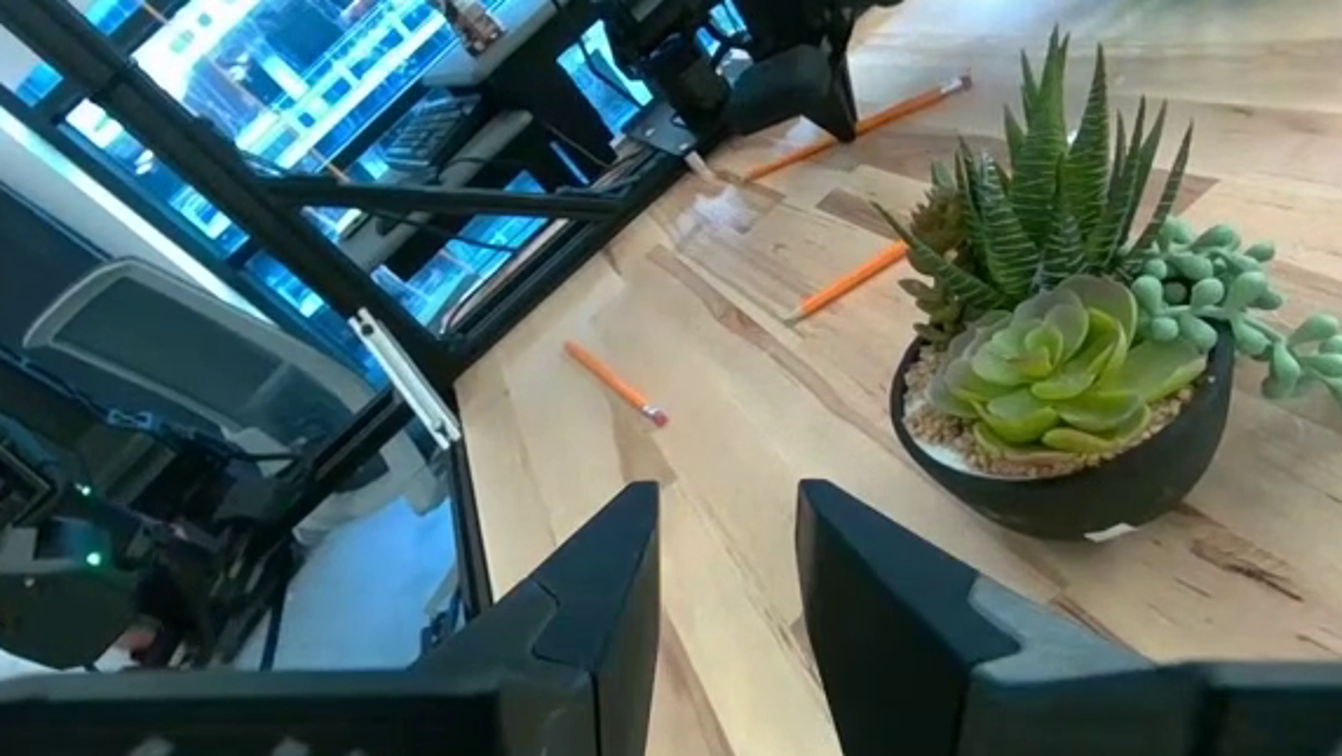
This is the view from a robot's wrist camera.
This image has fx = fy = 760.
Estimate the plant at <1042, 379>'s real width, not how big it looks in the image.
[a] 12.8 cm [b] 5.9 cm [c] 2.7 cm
[b]

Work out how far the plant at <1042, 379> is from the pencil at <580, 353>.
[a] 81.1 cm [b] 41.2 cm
[b]

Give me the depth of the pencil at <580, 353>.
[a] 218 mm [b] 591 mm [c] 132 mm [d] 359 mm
[b]

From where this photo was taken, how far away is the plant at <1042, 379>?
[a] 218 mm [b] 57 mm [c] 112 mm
[a]

